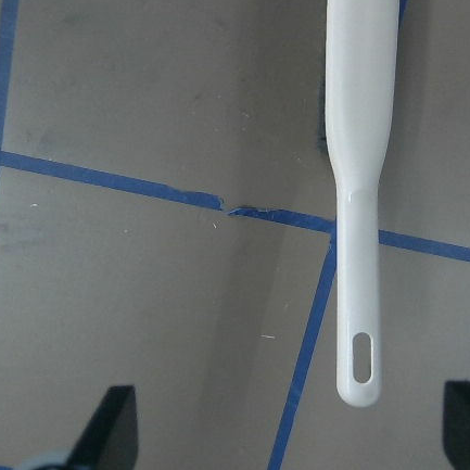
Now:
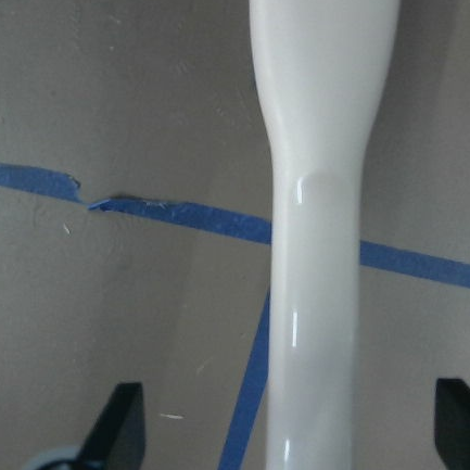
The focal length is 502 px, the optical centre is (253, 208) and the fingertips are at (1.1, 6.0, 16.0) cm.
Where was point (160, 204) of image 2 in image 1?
[265, 211]
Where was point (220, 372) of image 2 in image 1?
[297, 309]
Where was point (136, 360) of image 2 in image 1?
[249, 302]
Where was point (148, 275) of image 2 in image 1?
[257, 251]
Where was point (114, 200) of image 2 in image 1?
[241, 209]
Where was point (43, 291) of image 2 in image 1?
[200, 262]
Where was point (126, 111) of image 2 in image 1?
[249, 161]
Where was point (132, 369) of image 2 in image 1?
[247, 307]
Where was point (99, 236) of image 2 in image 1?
[232, 229]
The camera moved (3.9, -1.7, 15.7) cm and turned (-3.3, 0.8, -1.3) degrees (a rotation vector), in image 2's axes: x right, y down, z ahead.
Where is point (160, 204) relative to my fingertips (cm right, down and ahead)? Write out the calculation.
Same point in image 1: (265, 211)
Lens distortion: small
With the camera's turn undone = (265, 211) rotated by (3.3, -0.8, 1.3) degrees = (258, 182)
Disparity in x = 258 - 160 = 98 px
Pixels from centre = 258 - 253 = 5 px
Depth = (focal length * move right - pixels from centre * move ahead) / disparity = (502 * 3.9 - 5 * 15.7) / 98 = (1957.8 - 78.5) / 98 = 1879.3 / 98 = 19.2 cm
Right of the camera = (x - centre x) * depth / focal length = (160 - 253) * 19.2 / 502 = -3.6 cm
Down from the camera = (y - centre y) * depth / focal length = (204 - 208) * 19.2 / 502 = -0.2 cm
Offset = (right, down, depth) - fingertips = (-3.6, -0.2, 19.2) - (1.1, 6.0, 16.0) = (-4.7, -6.2, 3.2) cm
Would the fingertips close on that exact spot? no
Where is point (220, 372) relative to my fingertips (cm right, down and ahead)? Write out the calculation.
Same point in image 1: (297, 309)
Lens distortion: small
With the camera's turn undone = (297, 309) rotated by (3.3, -0.8, 1.3) degrees = (288, 280)
Disparity in y = 280 - 372 = -92 px
Pixels from centre = 280 - 208 = 72 px
Depth = (focal length * move down - pixels from centre * move ahead) / disparity = (502 * (-1.7) - 72 * 15.7) / (-92) = (-853.4 - 1130.4) / (-92) = -1983.8 / (-92) = 21.6 cm
Right of the camera = (x - centre x) * depth / focal length = (220 - 253) * 21.6 / 502 = -1.4 cm
Down from the camera = (y - centre y) * depth / focal length = (372 - 208) * 21.6 / 502 = 7.1 cm
Offset = (right, down, depth) - fingertips = (-1.4, 7.1, 21.6) - (1.1, 6.0, 16.0) = (-2.5, 1.1, 5.6) cm
Would the fingertips close on that exact spot? no
